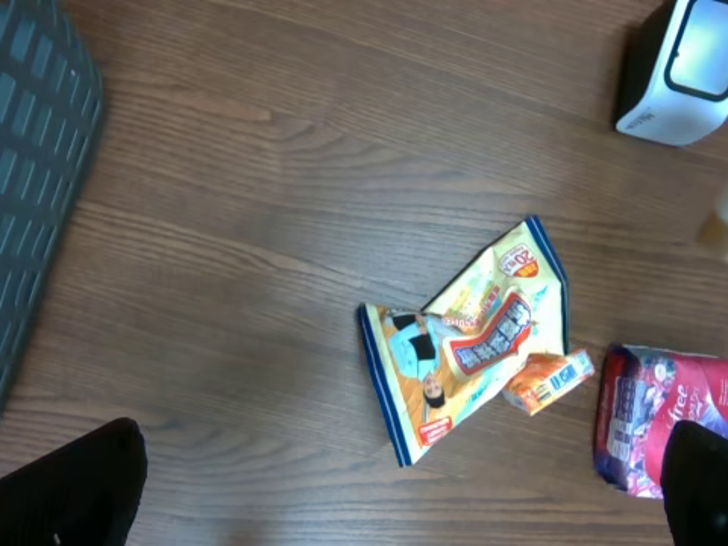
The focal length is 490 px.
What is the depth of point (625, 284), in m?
0.502
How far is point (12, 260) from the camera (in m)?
0.339
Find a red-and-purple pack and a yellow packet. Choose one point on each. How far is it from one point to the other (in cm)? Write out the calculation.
Red-and-purple pack: at (665, 387), depth ≈ 44.0 cm
Yellow packet: at (446, 351), depth ≈ 41.9 cm
Difference across the image ≈ 20.2 cm
Depth difference = 44.0 − 41.9 = 2.1 cm
Straight-line distance = √(difference across the image² + depth difference²) = √(20.2² + 2.1²) = 20.3 cm
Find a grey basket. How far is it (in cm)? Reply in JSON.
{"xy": [5, 78], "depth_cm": 27.3}
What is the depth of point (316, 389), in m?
0.445
